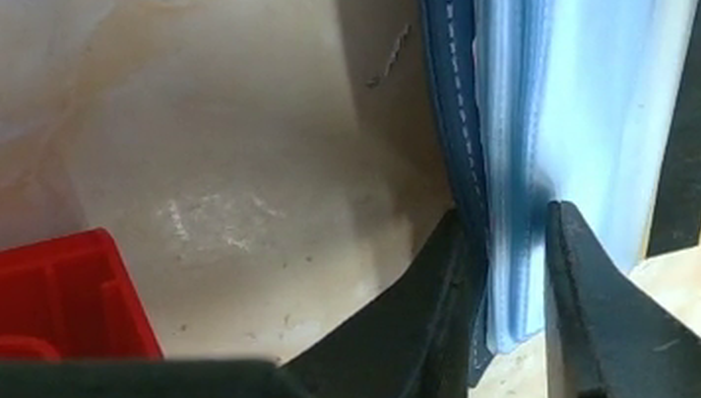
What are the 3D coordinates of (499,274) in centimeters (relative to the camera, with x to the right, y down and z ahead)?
(2.6, 1.3, 14.7)

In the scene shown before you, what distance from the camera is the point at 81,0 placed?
0.357 ft

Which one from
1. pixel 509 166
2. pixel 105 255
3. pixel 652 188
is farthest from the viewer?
pixel 652 188

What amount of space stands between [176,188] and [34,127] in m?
0.02

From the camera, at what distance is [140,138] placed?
0.12m

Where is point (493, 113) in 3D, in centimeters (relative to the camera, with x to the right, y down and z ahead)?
(2.1, -1.3, 12.5)

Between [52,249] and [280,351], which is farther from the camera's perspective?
[280,351]

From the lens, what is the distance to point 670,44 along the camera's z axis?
136 millimetres

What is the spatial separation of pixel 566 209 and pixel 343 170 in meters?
0.04

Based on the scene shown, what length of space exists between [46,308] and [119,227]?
0.03 metres

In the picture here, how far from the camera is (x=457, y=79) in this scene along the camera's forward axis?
120 mm

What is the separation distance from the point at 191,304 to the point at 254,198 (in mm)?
21

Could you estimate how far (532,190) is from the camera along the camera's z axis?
13.9cm

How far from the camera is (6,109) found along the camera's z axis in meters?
0.11

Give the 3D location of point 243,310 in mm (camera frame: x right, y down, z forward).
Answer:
(-17, 18, 153)

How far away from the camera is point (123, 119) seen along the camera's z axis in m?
0.12

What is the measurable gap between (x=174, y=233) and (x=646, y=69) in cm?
8.0

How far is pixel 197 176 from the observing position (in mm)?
132

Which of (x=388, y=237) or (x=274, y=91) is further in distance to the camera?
(x=388, y=237)

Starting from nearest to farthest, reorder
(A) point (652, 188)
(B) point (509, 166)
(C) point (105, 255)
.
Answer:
(C) point (105, 255) → (B) point (509, 166) → (A) point (652, 188)

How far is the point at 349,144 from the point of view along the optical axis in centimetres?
14.1

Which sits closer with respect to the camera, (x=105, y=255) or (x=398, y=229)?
(x=105, y=255)
